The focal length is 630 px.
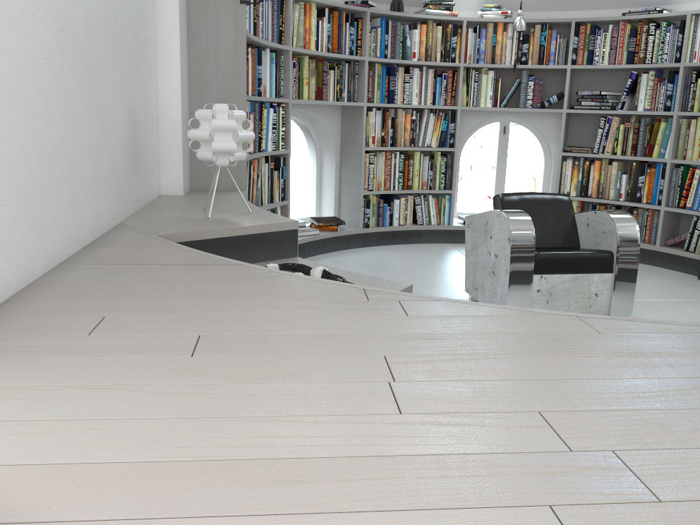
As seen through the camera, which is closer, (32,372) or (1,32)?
(32,372)

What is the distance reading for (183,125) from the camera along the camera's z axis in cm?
361

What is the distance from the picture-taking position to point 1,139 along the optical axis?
61.8 inches

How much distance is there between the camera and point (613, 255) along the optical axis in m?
3.69

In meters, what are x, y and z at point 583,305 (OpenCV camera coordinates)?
(1.38, 0.26, 3.71)

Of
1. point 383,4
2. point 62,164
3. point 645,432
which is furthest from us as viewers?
point 383,4

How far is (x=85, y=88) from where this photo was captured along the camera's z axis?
2218mm

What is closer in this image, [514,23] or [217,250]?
[217,250]

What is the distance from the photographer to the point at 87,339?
1.37 metres

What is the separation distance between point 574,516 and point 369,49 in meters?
5.02

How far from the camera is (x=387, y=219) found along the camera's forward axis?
575cm

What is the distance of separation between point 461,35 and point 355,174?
1572 mm

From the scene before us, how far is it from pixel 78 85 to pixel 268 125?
7.72 feet

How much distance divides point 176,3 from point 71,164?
168 cm

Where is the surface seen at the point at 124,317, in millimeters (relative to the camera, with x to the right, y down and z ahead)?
(-546, 132, 1516)

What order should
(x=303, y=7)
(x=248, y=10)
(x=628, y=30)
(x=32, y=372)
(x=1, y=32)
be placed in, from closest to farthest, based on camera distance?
1. (x=32, y=372)
2. (x=1, y=32)
3. (x=248, y=10)
4. (x=303, y=7)
5. (x=628, y=30)

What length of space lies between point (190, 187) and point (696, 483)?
342 cm

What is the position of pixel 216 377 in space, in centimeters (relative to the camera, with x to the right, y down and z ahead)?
(-26, 22, 120)

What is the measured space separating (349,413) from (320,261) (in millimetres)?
4043

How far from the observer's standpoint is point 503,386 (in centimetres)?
120

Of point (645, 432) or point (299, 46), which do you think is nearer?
point (645, 432)

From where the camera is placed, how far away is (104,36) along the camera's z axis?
8.00 feet

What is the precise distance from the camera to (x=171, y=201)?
3.38 metres
